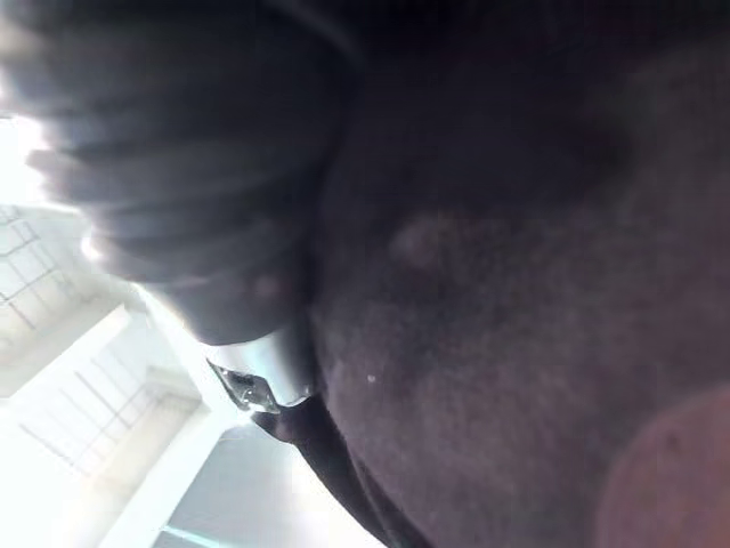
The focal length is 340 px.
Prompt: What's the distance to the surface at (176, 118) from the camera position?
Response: 4.9 cm.

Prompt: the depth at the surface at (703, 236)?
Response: 5.0 cm.

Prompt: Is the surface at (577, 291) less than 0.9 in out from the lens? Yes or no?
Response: No.

